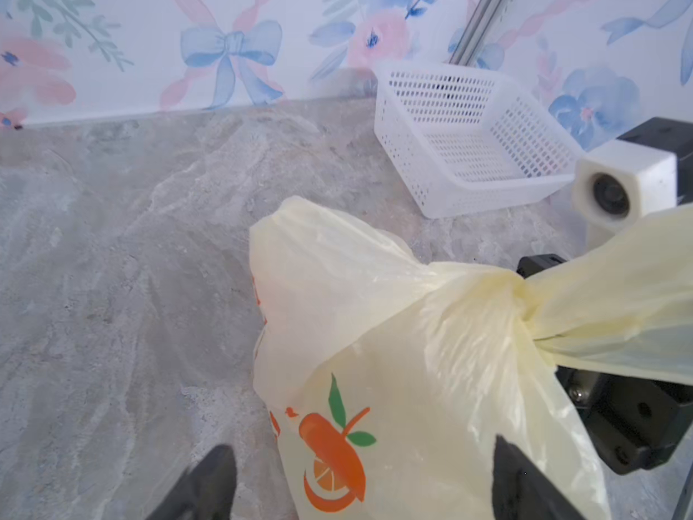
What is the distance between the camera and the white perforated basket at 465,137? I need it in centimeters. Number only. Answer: 71.0
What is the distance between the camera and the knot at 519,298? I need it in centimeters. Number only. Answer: 14.1
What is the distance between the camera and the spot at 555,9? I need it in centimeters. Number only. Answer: 63.8
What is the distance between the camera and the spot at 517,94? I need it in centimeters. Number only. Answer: 69.7
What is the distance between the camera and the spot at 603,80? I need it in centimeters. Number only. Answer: 61.3
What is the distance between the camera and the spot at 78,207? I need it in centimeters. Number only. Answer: 39.5
